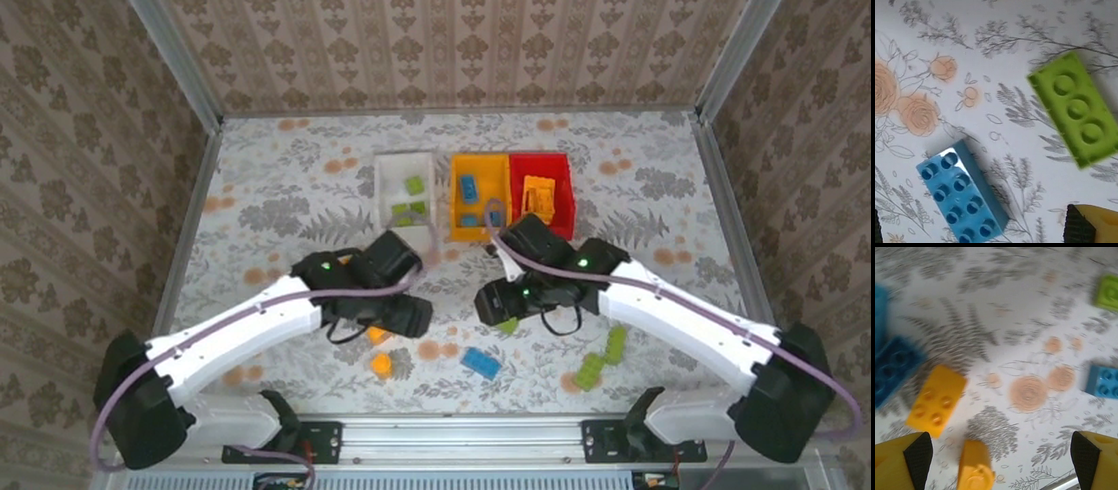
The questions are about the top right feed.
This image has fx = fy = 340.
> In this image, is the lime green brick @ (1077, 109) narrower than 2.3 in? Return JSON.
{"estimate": true}
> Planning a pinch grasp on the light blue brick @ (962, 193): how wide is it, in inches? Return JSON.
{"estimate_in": 1.4}
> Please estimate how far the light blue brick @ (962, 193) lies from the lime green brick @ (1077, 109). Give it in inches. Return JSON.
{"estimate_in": 3.5}
